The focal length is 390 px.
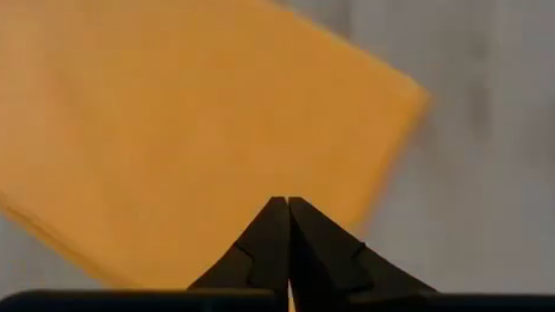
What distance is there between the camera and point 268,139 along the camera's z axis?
222 mm

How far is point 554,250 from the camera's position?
0.753 feet

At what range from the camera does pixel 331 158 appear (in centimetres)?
22.4

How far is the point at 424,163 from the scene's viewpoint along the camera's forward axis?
0.757 feet

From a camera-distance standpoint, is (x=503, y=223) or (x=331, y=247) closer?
(x=331, y=247)

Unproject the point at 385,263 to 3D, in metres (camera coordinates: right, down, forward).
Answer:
(0.019, 0.019, 0.070)

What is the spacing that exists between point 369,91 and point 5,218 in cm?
21.7

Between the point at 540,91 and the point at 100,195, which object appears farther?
the point at 540,91

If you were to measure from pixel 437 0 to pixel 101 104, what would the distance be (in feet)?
0.719

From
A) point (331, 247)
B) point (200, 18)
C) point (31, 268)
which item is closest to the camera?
point (331, 247)

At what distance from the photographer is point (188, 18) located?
0.757ft

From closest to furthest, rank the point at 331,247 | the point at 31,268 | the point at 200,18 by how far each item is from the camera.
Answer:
the point at 331,247 < the point at 31,268 < the point at 200,18

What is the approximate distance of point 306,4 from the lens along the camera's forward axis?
0.793 ft

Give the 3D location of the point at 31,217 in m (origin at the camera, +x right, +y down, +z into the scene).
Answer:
(-0.132, 0.033, 0.200)

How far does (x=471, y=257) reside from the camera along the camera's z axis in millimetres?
223

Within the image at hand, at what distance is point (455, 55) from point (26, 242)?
27.2 centimetres

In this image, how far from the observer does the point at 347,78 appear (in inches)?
9.26

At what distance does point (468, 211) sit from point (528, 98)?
8.4 centimetres

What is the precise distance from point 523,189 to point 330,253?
0.692ft

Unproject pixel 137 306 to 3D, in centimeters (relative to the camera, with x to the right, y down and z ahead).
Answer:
(-1.3, 1.4, 3.4)

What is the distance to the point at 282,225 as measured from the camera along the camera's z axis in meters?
0.086

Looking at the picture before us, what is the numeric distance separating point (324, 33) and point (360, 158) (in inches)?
3.17
